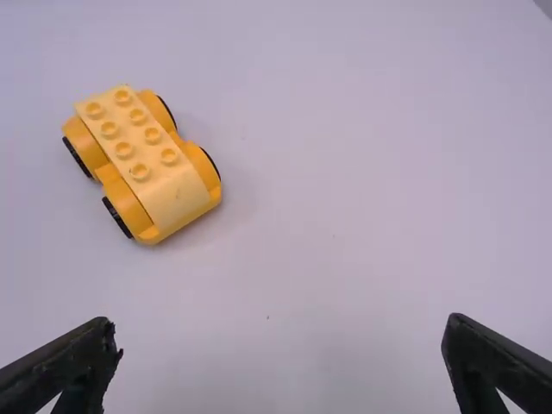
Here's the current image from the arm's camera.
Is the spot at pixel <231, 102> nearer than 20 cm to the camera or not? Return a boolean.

false

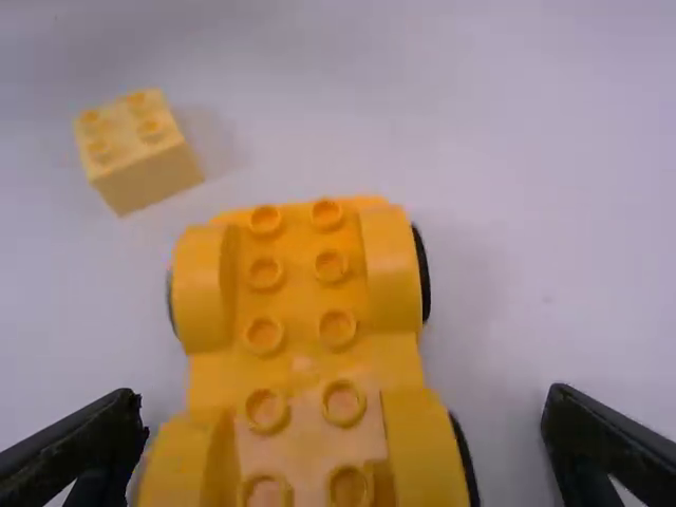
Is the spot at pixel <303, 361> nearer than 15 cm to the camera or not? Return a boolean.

true

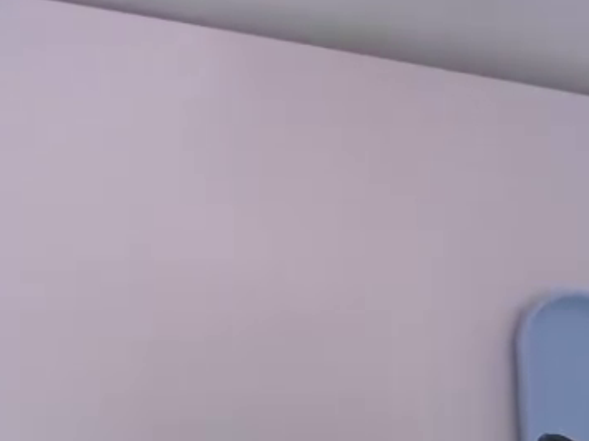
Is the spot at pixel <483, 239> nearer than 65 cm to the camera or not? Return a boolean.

true

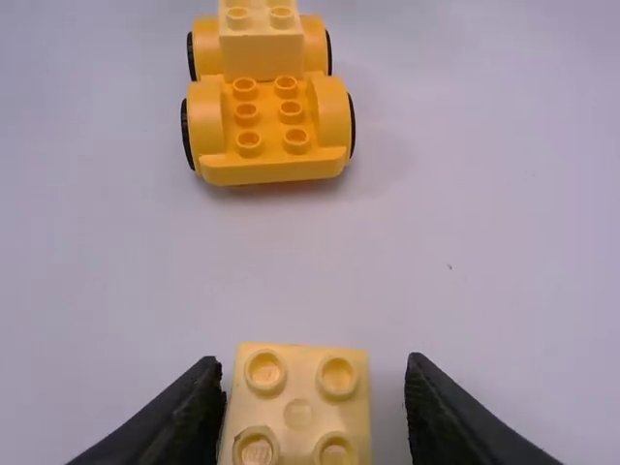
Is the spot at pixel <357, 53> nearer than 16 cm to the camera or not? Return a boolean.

false

